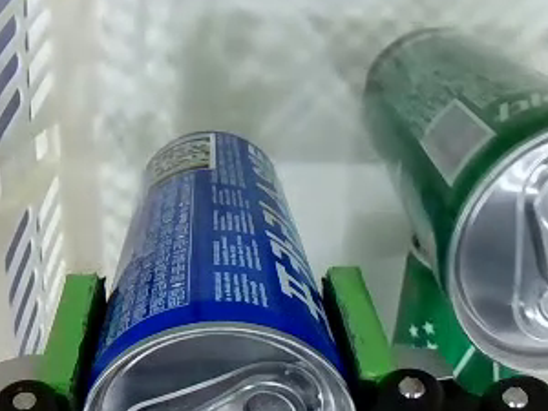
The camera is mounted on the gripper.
Input: Could you estimate how far pixel (70,362) is from the camera in centimeters?
Output: 11.4
Input: How much distance separates the camera from the green can located at (439,136) in centimeters?
Output: 13.6
Input: Which lies at a shorter distance from the camera: the gripped can located at (209,225) or pixel (150,0)?
Output: gripped can located at (209,225)
Input: Give me the depth of pixel (274,295). Measure in centimeters.
Output: 12.3
Input: Tell me if pixel (494,320) is nearer to the camera than 5 cm. (yes/no)
Output: No
